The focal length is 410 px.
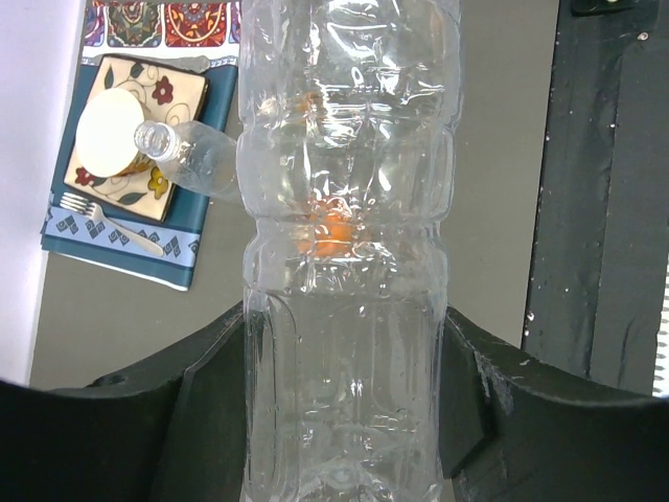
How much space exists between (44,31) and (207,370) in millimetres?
801

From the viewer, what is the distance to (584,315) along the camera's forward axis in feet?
1.304

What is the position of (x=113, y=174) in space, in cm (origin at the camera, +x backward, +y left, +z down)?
(-51.5, 28.8, -9.9)

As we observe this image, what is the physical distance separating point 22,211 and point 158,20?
366mm

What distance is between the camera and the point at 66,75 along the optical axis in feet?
2.202

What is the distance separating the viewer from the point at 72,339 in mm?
623

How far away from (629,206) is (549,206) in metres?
0.070

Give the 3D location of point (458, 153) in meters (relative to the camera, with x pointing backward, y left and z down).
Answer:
(-0.453, -0.132, -0.109)

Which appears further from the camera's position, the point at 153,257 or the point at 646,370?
the point at 153,257

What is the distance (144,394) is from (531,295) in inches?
16.65

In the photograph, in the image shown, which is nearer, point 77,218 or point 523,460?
point 523,460

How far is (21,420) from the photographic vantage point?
0.133ft

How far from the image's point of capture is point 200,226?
550 mm

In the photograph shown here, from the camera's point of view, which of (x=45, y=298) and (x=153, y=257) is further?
(x=45, y=298)

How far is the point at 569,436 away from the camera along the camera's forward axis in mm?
56

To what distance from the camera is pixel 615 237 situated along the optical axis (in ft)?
1.288

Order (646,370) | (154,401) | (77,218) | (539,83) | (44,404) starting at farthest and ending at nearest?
(77,218) > (539,83) > (646,370) > (154,401) > (44,404)

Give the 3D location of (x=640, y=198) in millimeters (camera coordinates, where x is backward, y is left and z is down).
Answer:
(-388, -289, -51)

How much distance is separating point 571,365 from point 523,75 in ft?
1.000

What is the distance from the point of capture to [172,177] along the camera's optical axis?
372 mm

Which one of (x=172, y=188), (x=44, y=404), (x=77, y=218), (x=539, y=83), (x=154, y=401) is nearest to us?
(x=44, y=404)

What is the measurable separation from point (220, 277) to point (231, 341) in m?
0.457

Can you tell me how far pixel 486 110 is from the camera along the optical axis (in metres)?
0.445
